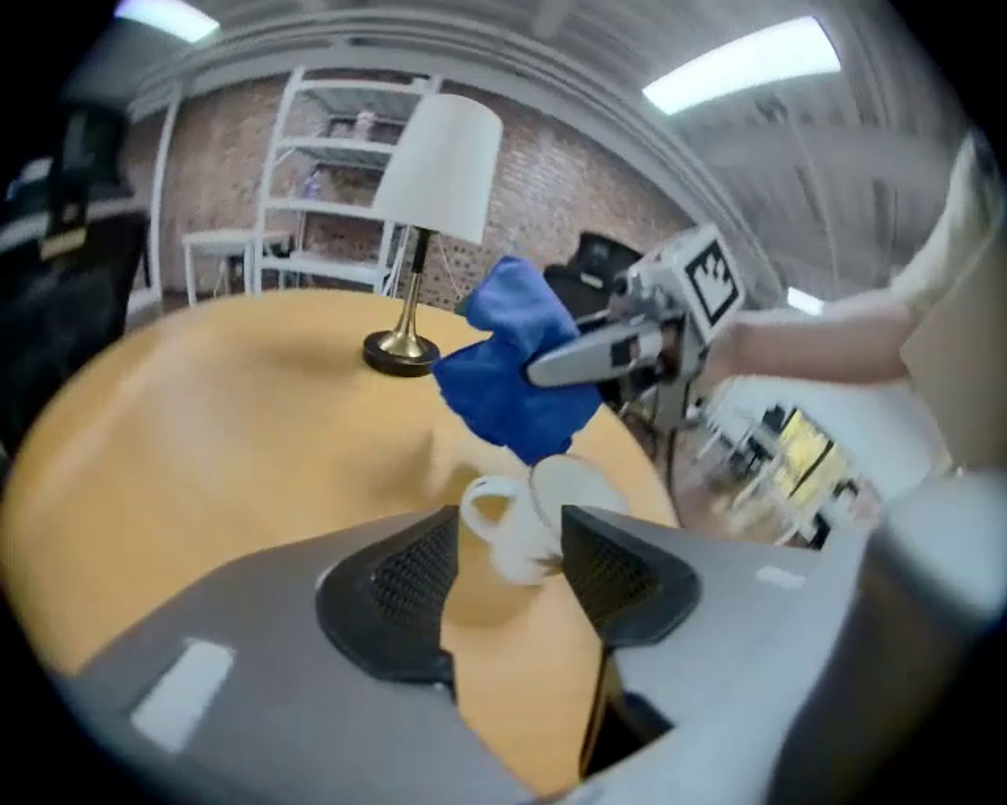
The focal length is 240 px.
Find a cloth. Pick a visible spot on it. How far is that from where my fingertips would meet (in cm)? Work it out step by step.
Where the fingertips would meet: at (522, 505), depth ≈ 11.0 cm
Cloth: at (480, 378), depth ≈ 17.4 cm
Forward = object depth − fingertip depth = 17.4 − 11.0 = 6.4 cm
Right of the fingertips ≈ -2.7 cm
Down from the fingertips ≈ -6.7 cm
Total distance = √(forward² + right² + down²) = √(6.4² + (-2.7)² + (-6.7)²) = 9.7 cm
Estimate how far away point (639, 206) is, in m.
1.797
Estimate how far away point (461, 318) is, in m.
0.703
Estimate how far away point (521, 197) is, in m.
1.655
